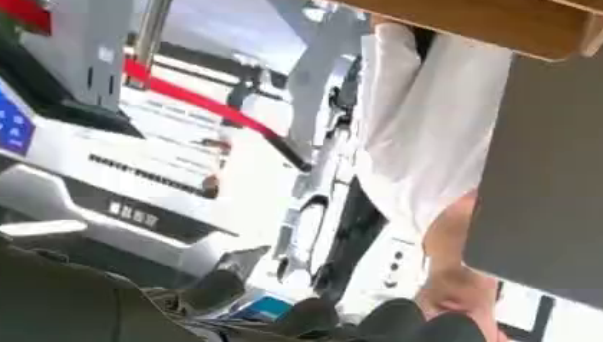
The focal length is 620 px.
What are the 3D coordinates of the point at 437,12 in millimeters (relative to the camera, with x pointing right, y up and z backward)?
(61, 72, -277)

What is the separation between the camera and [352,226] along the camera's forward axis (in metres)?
2.192

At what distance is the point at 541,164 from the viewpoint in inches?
13.72

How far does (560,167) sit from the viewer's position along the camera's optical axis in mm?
348

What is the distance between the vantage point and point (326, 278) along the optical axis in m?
2.177

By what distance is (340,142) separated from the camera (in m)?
2.075

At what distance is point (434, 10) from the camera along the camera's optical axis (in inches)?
10.91

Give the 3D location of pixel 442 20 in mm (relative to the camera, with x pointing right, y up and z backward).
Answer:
(64, 68, -276)

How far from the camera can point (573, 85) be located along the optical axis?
363mm

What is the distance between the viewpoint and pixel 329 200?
2.136 m

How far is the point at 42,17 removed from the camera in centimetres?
138.9

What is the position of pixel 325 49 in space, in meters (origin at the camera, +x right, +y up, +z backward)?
(0.141, 0.710, -3.608)
